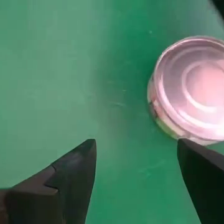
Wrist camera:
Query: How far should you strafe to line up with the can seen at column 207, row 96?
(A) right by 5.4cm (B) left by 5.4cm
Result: (A)
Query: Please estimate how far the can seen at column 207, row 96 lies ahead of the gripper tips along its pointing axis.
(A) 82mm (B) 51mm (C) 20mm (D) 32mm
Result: (B)
